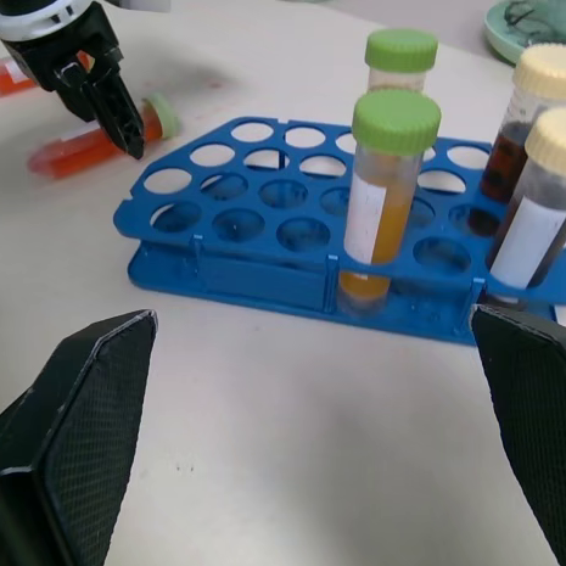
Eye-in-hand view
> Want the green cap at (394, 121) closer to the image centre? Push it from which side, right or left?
Right
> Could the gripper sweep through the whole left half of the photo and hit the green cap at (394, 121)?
No
